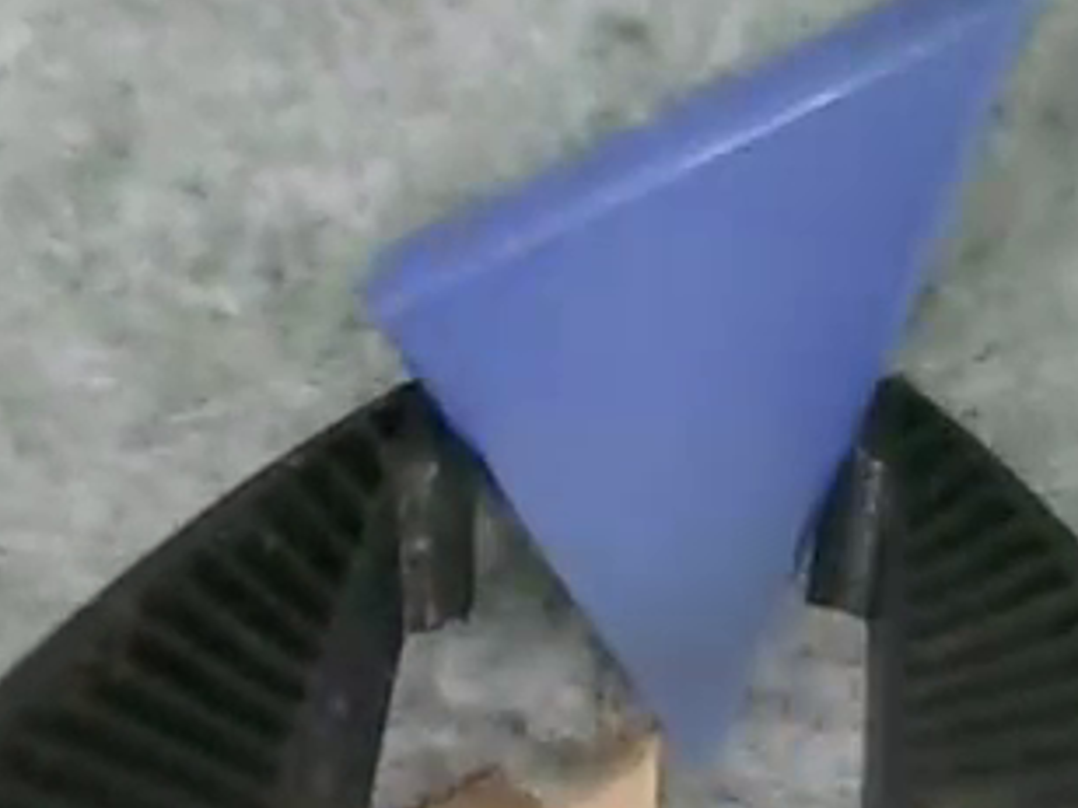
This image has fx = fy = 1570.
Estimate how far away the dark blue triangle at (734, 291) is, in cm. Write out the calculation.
True size ~ 3.1 cm
Edge pixels: (509, 192), (887, 359)
Size in pixels = sqrt((887 - 509)**2 + (359 - 192)**2) = 413 px
Distance from the camera = focal length * true size / size in pixels = 1570 * 3.1 / 413 = 11.8 cm
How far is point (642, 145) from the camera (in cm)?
10.9
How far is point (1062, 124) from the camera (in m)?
0.110
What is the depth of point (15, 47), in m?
0.108
